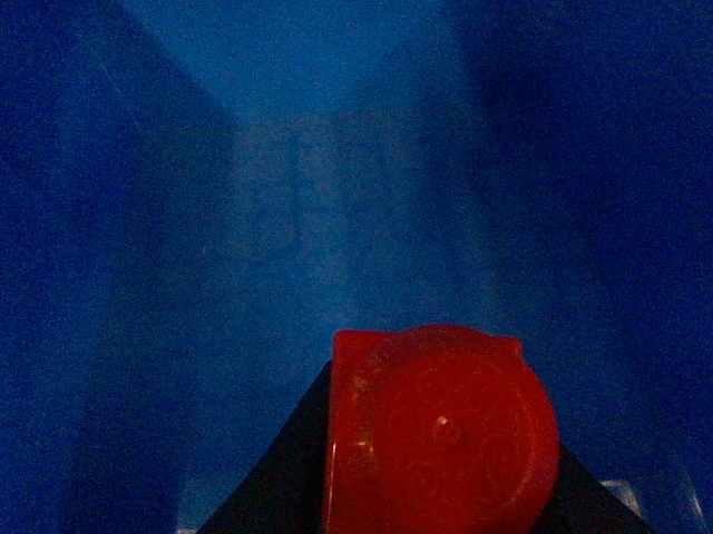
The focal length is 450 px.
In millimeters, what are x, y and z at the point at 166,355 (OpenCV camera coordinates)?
(-118, 46, 262)

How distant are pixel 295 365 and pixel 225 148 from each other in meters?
0.182

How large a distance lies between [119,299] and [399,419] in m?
0.268

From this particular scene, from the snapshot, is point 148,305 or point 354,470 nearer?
point 354,470

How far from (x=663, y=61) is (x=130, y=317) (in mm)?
323

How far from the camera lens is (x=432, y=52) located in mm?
328

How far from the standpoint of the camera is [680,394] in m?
0.224

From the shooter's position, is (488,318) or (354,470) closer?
(354,470)

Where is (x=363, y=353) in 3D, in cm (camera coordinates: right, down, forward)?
(0.0, 1.3, 7.6)

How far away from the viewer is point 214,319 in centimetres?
27.1

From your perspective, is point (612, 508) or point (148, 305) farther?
point (148, 305)

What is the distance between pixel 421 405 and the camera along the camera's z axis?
6.5 cm

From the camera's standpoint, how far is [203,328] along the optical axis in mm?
269

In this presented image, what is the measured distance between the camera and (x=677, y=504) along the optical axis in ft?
0.710

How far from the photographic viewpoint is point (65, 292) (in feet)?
0.796

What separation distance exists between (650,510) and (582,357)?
3.10 inches

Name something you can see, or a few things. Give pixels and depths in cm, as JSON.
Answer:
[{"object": "red block", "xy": [439, 438], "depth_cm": 6.2}]

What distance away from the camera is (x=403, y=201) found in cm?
31.2
